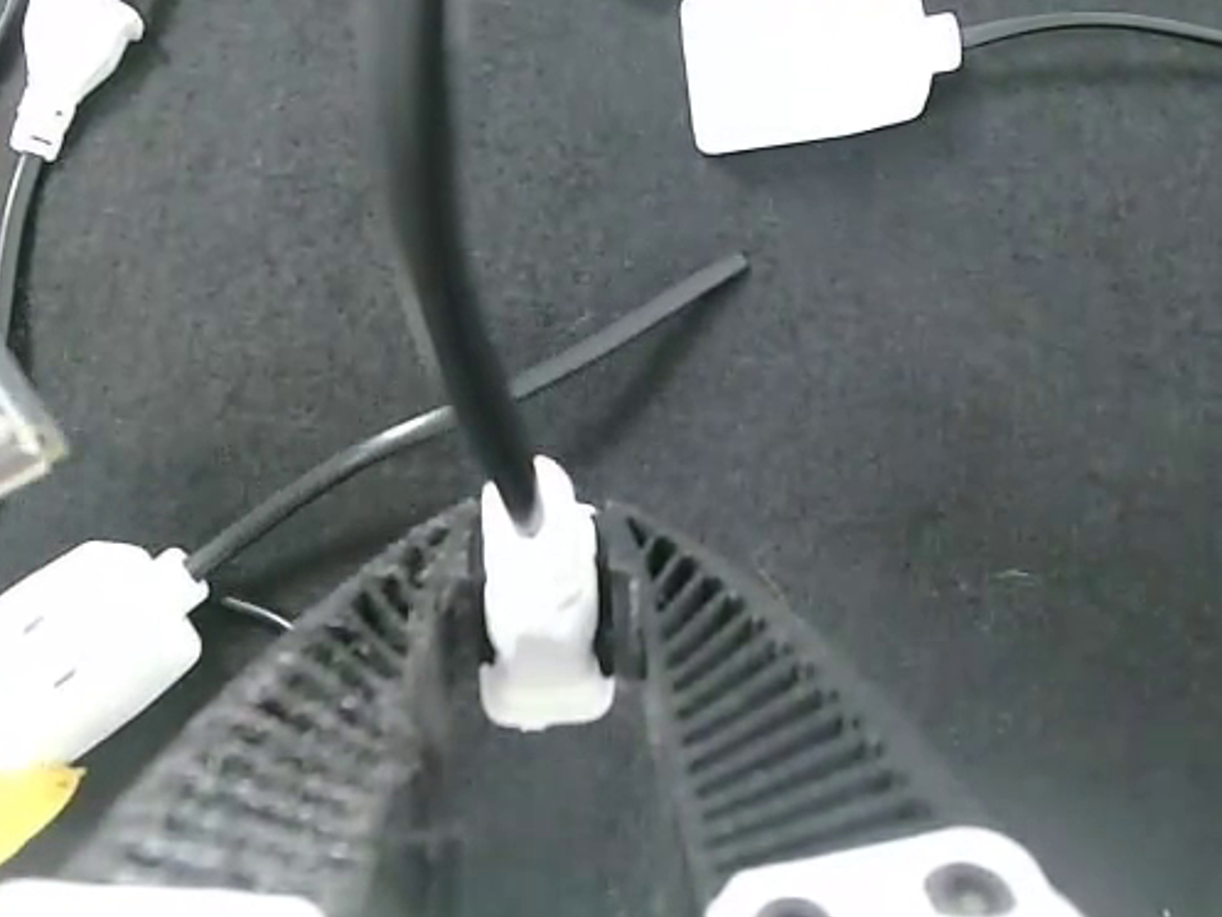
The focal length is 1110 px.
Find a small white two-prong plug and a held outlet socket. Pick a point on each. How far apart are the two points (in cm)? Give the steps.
Small white two-prong plug: pixel (534, 608), depth ≈ 11.8 cm
Held outlet socket: pixel (45, 655), depth ≈ 19.9 cm
Difference in the image plane ≈ 9.6 cm
Depth difference = 19.9 - 11.8 = 8.1 cm
Distance = √(difference in the image plane² + depth difference²) = √(9.6² + 8.1²) = 12.6 cm
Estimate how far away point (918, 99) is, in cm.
22.7
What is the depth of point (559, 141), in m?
0.24
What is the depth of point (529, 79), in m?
0.25
